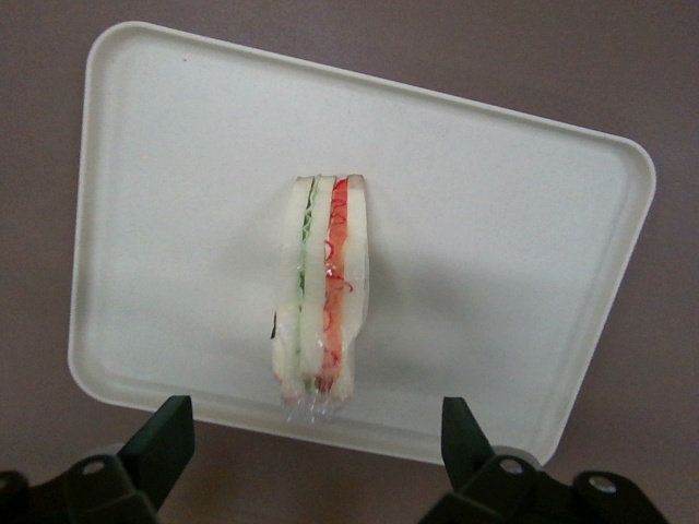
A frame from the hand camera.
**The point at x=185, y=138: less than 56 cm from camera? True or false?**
true

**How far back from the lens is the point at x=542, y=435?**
33.6 cm

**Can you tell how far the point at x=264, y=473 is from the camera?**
34.4 cm

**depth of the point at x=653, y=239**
30.0 cm

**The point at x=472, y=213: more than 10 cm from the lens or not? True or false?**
true

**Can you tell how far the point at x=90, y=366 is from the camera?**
31.9 cm

